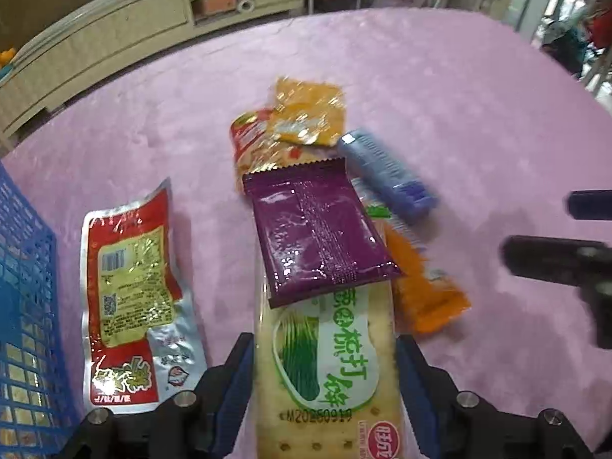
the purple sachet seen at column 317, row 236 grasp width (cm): 5
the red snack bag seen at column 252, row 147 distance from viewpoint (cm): 21
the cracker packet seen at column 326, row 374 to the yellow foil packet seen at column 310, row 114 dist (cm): 20
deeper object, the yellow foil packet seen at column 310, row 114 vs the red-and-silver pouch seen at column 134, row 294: yellow foil packet
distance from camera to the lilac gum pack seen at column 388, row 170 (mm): 192
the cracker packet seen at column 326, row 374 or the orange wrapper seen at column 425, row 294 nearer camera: cracker packet
